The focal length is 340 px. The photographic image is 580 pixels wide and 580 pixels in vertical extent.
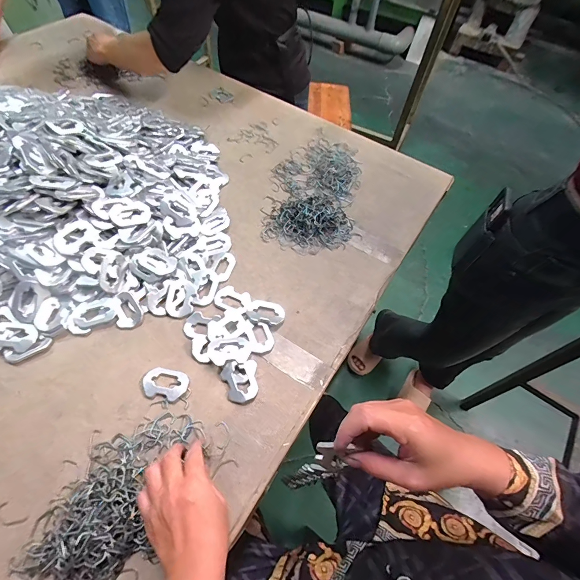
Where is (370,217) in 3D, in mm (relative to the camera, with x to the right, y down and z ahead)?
(162, -145, 684)

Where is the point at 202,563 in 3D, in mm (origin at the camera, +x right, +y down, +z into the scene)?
(-80, 248, 310)

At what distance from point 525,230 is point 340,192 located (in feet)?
1.092

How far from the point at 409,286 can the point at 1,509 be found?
1.558 metres

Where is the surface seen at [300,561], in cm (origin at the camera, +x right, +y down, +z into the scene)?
(1.4, 35.5, 44.6)

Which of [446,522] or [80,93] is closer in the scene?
[446,522]

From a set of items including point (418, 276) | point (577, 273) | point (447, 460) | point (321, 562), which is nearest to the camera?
point (447, 460)

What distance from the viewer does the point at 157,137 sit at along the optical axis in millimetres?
698

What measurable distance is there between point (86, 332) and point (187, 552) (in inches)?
12.96

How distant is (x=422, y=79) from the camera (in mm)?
1187

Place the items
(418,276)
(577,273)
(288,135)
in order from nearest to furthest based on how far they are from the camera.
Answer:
(577,273)
(288,135)
(418,276)

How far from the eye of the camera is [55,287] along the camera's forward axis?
0.512 meters

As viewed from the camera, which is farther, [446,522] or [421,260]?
[421,260]

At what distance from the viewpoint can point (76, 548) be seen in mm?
347

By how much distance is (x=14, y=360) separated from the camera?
47.0 cm

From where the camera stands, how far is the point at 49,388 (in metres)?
0.456

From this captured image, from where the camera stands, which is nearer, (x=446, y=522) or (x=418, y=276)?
(x=446, y=522)

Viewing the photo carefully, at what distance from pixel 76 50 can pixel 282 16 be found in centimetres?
58.7

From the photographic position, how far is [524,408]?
138.3 cm

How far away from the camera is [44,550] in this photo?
35.5cm

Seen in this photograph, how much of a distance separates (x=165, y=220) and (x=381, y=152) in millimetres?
520

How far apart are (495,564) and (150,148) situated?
2.541ft

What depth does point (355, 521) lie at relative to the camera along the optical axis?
511 mm
